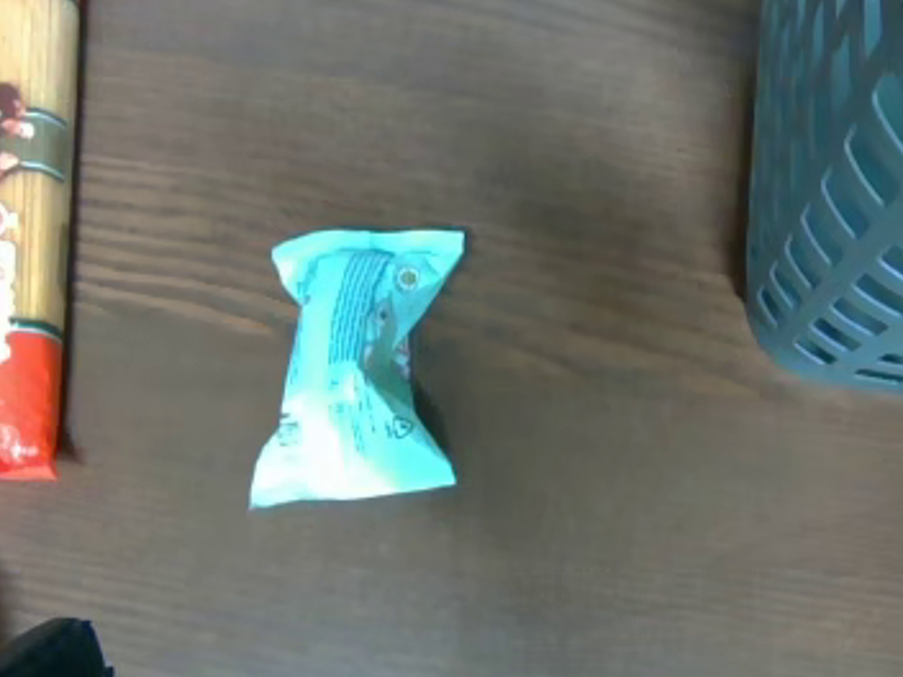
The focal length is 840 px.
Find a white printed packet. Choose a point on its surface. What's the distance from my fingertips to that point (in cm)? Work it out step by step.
Where the fingertips would meet: at (510, 669), depth ≈ 9.5 cm
White printed packet: at (350, 450), depth ≈ 32.4 cm
Forward = object depth − fingertip depth = 32.4 − 9.5 = 22.9 cm
Right of the fingertips ≈ -6.5 cm
Down from the fingertips ≈ -0.5 cm
Distance = √(forward² + right² + down²) = √(22.9² + (-6.5)² + (-0.5)²) = 23.8 cm
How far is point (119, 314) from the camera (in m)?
0.38
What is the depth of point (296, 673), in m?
0.33
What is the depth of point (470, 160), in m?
0.41
